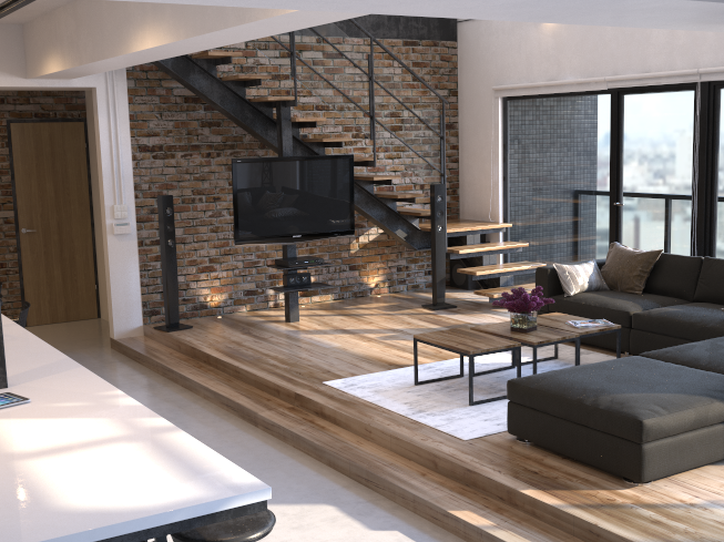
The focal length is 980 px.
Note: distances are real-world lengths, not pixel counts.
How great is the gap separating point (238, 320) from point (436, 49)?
12.1 ft

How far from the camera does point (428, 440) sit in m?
5.44

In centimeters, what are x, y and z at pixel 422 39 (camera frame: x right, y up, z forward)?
(65, 245, 1045)

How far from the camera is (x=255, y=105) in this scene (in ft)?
29.3

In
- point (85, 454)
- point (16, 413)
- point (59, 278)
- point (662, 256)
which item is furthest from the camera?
point (59, 278)

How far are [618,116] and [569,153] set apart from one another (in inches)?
28.3

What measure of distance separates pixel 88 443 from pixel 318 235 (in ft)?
19.0

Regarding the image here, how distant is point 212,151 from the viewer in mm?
9351

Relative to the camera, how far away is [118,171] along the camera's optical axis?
29.2 feet

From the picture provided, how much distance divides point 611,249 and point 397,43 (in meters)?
3.47

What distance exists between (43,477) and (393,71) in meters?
7.93

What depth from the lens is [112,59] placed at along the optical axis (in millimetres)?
6578

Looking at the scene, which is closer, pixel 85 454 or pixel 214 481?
pixel 214 481

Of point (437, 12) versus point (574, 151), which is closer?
point (437, 12)

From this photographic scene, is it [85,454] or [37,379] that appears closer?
[85,454]

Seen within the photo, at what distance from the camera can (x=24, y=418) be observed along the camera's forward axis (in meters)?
3.59

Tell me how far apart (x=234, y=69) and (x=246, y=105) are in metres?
0.59

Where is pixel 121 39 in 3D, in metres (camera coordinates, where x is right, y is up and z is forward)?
(-1.50, 1.45, 6.25)

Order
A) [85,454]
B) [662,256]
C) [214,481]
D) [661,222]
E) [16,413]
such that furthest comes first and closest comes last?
1. [661,222]
2. [662,256]
3. [16,413]
4. [85,454]
5. [214,481]

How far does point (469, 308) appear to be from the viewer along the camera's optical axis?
374 inches

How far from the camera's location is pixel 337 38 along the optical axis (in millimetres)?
8828

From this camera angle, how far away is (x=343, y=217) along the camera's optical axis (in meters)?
9.07

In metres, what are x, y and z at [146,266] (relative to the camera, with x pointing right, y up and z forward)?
(-1.98, 0.04, 9.13)
